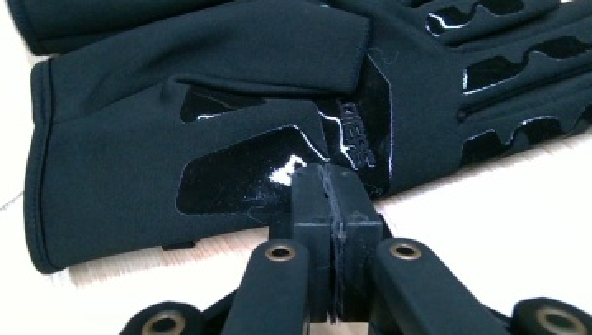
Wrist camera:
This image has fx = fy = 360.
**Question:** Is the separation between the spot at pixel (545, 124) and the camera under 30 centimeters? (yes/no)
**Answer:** Yes.

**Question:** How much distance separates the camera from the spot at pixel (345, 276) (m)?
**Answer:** 0.079 meters.

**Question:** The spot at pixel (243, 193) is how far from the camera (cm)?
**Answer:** 13.5 centimeters.

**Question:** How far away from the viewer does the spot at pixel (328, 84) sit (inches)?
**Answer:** 6.5 inches.

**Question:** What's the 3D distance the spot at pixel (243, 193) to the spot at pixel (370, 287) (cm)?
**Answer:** 7.0 centimeters.

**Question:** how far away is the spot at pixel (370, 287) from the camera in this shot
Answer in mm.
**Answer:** 78 millimeters.

